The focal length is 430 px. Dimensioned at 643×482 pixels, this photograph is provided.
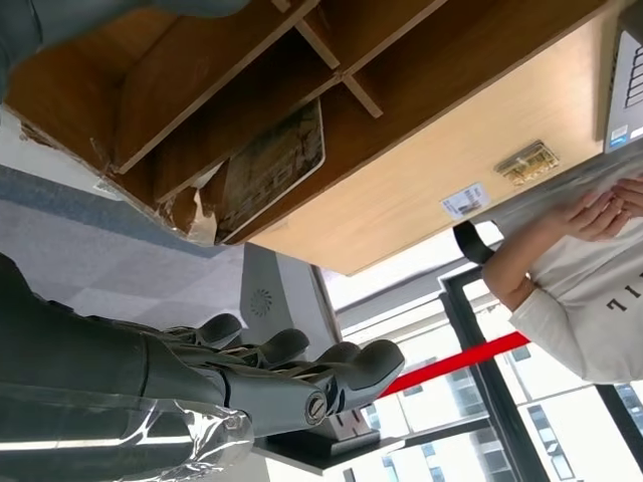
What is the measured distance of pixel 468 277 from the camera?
12.175 ft

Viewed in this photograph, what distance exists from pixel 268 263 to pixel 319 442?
0.572 meters

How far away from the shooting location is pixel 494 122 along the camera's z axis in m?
0.451

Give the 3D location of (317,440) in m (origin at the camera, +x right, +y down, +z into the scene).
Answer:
(-0.011, 0.546, 1.176)

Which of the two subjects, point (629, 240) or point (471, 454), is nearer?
point (629, 240)

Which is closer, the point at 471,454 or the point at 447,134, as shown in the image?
the point at 447,134

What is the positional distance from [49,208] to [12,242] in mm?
286

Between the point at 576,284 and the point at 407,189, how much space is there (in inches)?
24.09

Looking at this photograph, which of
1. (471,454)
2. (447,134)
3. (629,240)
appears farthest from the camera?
(471,454)

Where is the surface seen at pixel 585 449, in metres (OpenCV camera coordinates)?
(1.839, 1.463, 3.158)

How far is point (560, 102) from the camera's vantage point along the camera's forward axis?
0.457 metres

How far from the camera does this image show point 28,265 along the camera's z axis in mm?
1752

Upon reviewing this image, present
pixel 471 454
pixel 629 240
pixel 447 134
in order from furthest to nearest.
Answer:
pixel 471 454 → pixel 629 240 → pixel 447 134

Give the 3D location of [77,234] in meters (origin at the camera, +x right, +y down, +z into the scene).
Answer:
(-0.981, -0.027, 1.657)

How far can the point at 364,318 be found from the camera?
382.0 cm

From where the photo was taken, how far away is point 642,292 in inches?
34.20

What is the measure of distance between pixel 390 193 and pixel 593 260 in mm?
617

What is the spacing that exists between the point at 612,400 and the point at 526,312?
2.800m

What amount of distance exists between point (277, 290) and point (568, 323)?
31.31 inches

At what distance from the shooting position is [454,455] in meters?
3.471

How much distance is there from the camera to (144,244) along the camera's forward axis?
185.4 cm

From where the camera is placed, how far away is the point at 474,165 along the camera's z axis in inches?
20.39
